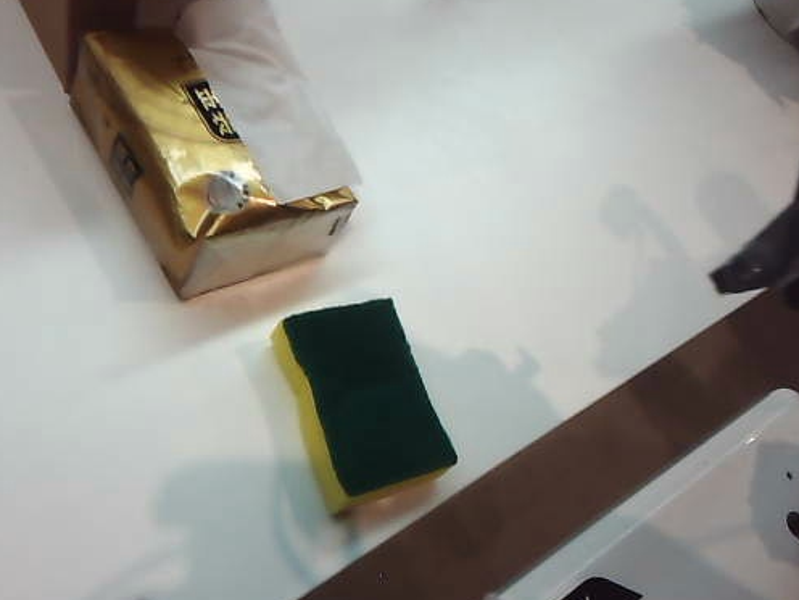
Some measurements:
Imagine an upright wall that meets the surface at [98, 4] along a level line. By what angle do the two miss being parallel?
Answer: 0 degrees
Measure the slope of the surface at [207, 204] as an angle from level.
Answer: 24 degrees
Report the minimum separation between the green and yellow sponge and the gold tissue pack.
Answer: 4 centimeters
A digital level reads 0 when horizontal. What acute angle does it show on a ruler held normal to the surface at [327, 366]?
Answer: 84 degrees
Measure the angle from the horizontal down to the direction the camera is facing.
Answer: 52 degrees
